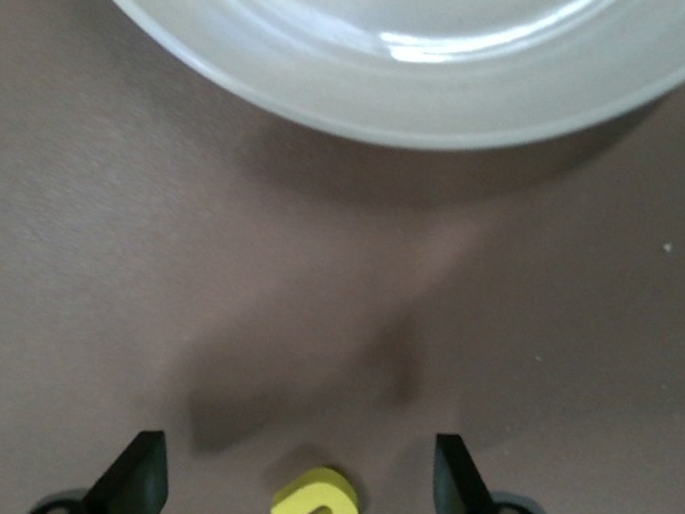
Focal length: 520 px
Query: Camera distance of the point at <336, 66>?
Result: Its depth is about 13.1cm.
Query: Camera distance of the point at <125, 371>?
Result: Its depth is about 15.9cm.
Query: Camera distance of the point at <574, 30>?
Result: Its depth is about 13.2cm.
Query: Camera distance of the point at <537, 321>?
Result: Its depth is about 15.6cm.
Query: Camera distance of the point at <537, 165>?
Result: Its depth is about 14.6cm.
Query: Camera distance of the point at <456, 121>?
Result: Its depth is about 12.7cm.
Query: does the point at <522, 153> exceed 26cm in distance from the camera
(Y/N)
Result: N
